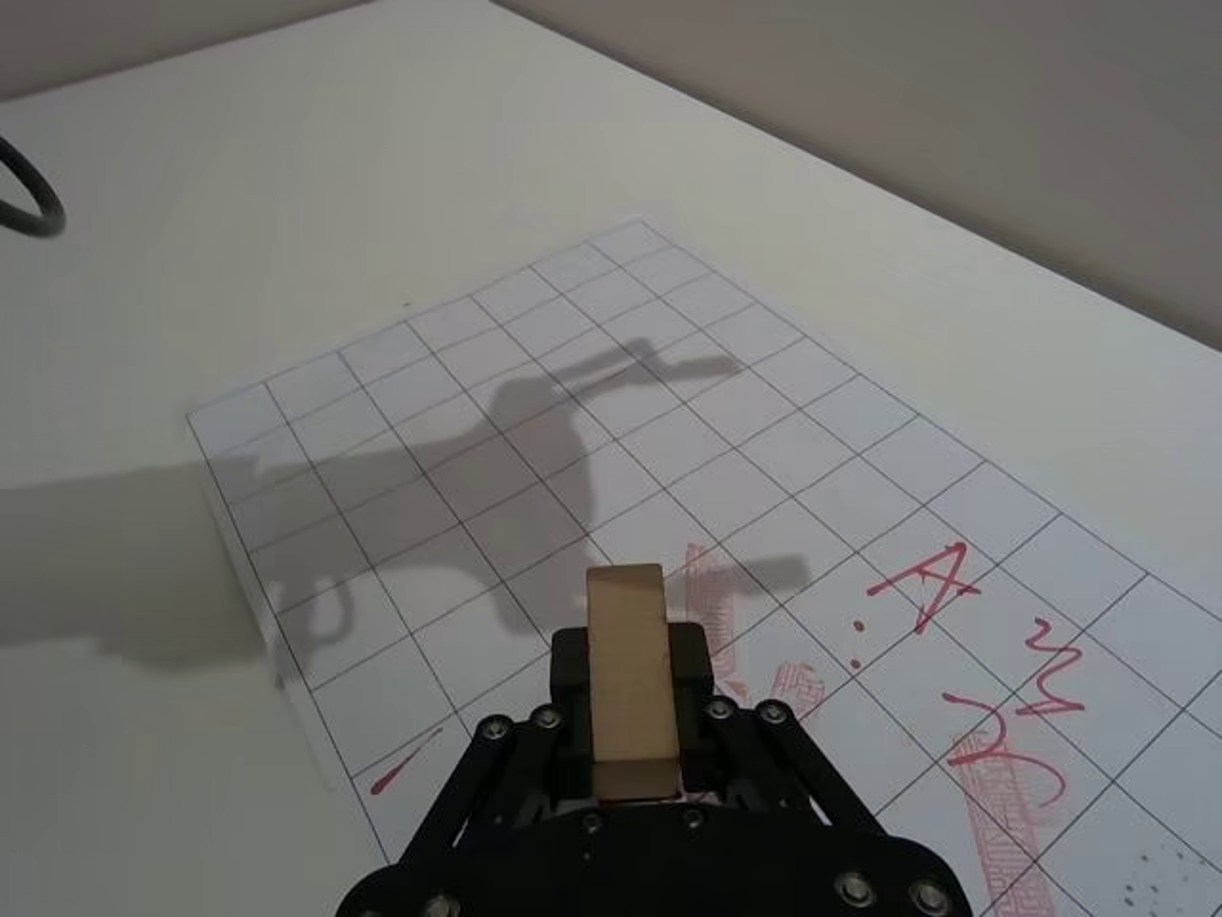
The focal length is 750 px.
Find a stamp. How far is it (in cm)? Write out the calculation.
Location: (627, 679)
Opposite edges: (588, 684), (672, 681)
Size in pixels = sqrt((672 - 588)^2 + (684 - 681)^2) = 84 px
Physical size: about 1.7 cm
Distance = focal length * physical size / size in pixels = 750 * 1.7 / 84 = 15.2 cm
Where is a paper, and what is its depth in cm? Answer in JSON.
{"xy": [573, 342], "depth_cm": 27.3}
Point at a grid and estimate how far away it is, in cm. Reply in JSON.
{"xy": [554, 411], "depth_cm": 25.4}
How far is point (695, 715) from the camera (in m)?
0.148
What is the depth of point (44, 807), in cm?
19.2
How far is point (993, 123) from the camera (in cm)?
28.0
